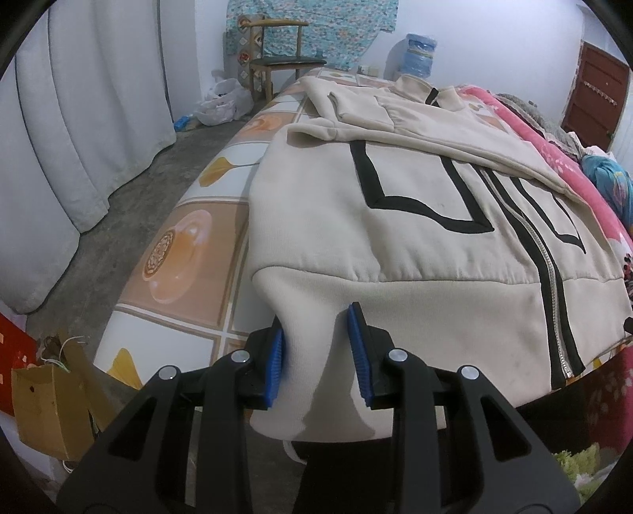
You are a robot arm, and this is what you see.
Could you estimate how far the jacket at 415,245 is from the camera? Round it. roughly 14 centimetres
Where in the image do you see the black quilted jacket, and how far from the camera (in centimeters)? no black quilted jacket in this image
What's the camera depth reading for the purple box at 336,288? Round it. can't see any purple box
